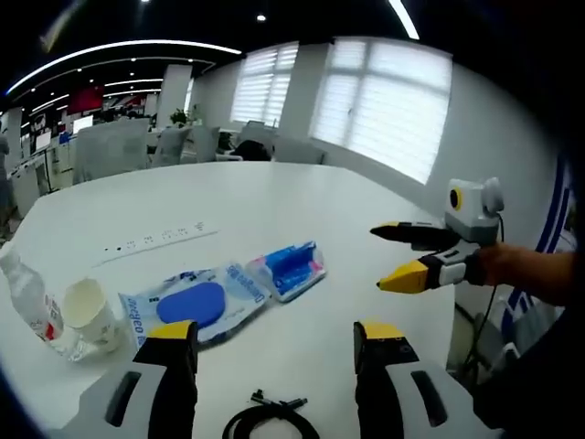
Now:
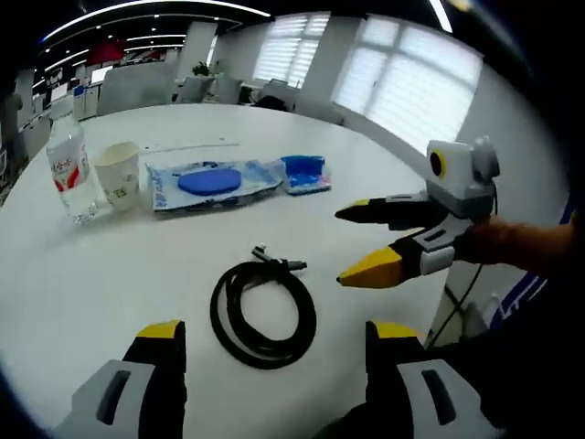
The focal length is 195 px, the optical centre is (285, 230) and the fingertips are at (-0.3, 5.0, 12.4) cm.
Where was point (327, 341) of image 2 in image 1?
out of view
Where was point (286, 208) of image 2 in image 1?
[279, 322]
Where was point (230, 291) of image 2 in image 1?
[238, 435]
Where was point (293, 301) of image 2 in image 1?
[300, 433]
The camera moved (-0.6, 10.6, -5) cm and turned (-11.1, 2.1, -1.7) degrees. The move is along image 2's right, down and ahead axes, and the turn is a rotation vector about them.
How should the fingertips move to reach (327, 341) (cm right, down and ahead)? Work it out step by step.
In image 1: out of view, so can't triangulate
Depth ≈ 20.6 cm
Right of the camera ≈ 5.1 cm
Down from the camera ≈ 13.5 cm
Offset = (right, down, depth) - fingertips = (5.1, 13.5, 20.6) - (-0.3, 5.0, 12.4) = (5.4, 8.5, 8.2) cm
Between the fingers? no
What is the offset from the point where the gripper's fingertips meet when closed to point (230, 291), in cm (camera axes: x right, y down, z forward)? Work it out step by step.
In image 1: (238, 435)
Lens distortion: too large to triangulate
Depth ≈ 21.3 cm
Right of the camera ≈ -6.4 cm
Down from the camera ≈ 7.0 cm
Offset = (right, down, depth) - fingertips = (-6.4, 7.0, 21.3) - (-0.3, 5.0, 12.4) = (-6.1, 2.0, 8.9) cm
Between the fingers? no
